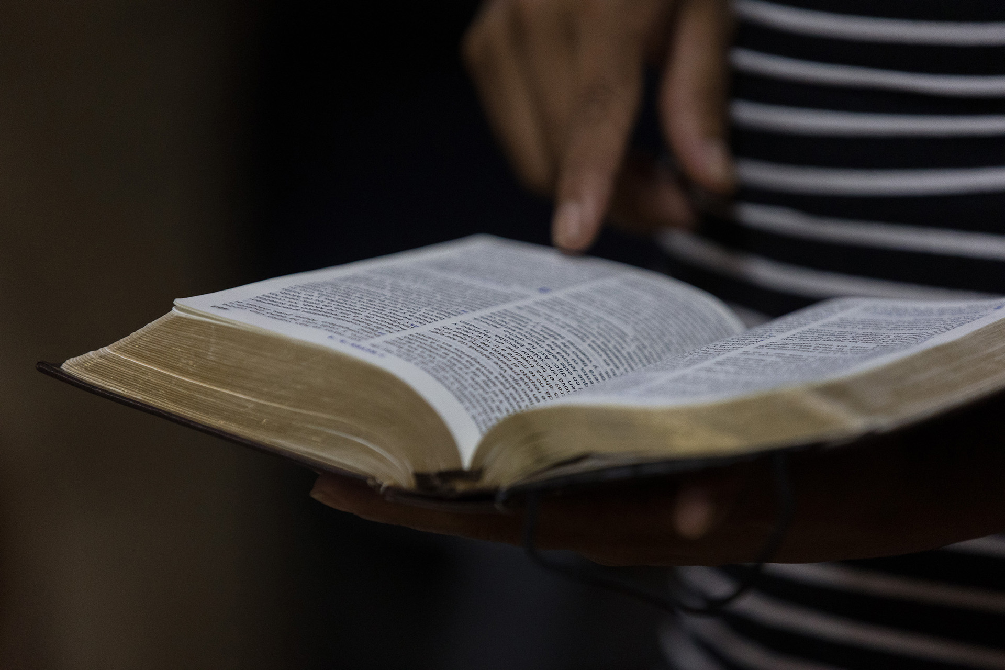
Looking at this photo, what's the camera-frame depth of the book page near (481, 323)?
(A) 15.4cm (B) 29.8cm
(B) 29.8cm
